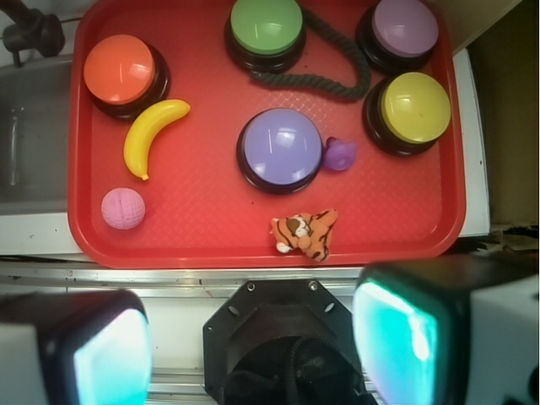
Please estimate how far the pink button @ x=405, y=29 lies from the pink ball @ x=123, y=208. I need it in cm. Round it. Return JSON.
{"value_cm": 34}
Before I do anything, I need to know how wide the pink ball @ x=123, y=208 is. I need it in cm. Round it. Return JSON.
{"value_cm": 4}
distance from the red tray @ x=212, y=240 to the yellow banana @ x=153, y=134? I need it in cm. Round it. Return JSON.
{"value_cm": 12}
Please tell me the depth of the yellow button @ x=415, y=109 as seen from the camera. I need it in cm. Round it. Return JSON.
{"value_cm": 28}
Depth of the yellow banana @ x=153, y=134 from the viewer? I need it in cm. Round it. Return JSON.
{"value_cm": 28}
